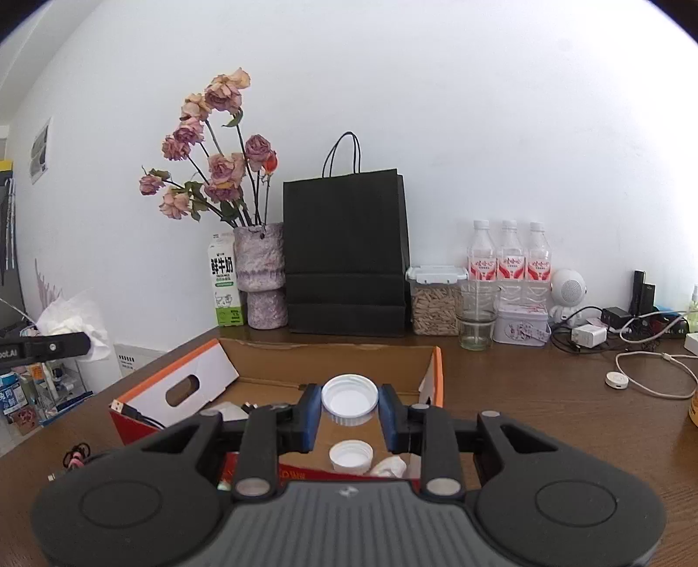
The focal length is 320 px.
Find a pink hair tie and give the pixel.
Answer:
(76, 456)

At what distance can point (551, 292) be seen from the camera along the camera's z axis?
0.59 meters

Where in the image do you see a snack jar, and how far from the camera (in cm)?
(434,301), 60.6 cm

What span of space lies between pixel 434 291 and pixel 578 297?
1.036 ft

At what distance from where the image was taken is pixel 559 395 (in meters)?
0.37

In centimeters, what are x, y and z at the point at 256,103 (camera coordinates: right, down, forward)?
(-24.6, -55.7, 69.5)

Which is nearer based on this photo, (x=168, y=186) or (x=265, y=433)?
(x=265, y=433)

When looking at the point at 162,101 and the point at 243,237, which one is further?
the point at 162,101

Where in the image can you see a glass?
(478, 323)

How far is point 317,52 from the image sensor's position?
2.012ft

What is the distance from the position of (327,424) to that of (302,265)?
382 mm

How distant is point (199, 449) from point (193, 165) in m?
0.92

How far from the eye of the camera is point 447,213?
0.65 metres

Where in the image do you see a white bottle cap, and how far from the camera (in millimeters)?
(349, 398), 131 millimeters

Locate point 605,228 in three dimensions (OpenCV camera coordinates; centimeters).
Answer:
(57.6, -19.5, 54.2)

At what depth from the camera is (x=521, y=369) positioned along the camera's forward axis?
458mm

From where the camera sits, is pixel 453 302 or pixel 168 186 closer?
pixel 453 302

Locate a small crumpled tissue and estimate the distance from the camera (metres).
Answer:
(389, 468), 0.250 metres

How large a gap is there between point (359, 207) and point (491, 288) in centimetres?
29.5

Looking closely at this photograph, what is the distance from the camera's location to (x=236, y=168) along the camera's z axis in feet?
1.85

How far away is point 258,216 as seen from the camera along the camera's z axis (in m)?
0.66

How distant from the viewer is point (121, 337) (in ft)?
3.65
